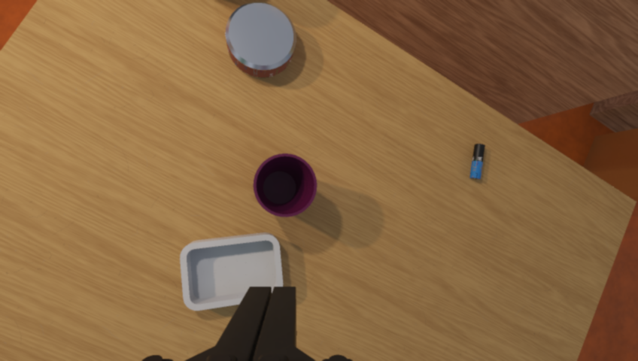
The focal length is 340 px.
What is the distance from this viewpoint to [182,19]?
0.427 m

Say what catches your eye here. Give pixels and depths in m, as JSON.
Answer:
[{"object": "battery", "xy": [477, 162], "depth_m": 0.484}, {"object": "cup", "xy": [285, 185], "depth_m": 0.437}, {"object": "can", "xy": [260, 39], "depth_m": 0.410}, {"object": "tray", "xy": [229, 269], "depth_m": 0.419}]

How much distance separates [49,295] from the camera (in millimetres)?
382

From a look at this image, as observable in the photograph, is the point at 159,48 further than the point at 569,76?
No

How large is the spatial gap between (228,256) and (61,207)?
0.195 meters

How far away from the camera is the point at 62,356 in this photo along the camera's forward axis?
1.252ft

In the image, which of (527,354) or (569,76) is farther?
(569,76)

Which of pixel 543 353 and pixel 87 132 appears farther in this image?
pixel 543 353

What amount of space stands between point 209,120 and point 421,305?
37.4 cm

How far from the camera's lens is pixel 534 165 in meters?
0.518

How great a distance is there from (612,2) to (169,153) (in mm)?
706

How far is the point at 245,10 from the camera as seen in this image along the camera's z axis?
0.408m

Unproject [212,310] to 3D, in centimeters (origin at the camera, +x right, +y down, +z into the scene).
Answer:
(-12.9, 15.9, 41.5)

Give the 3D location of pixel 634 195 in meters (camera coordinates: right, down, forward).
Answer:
(1.103, 0.054, 1.194)

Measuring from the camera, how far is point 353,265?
1.488 feet

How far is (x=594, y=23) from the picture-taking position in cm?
58.9

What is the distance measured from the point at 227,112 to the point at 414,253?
31.2cm

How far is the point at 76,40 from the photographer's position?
0.402 meters
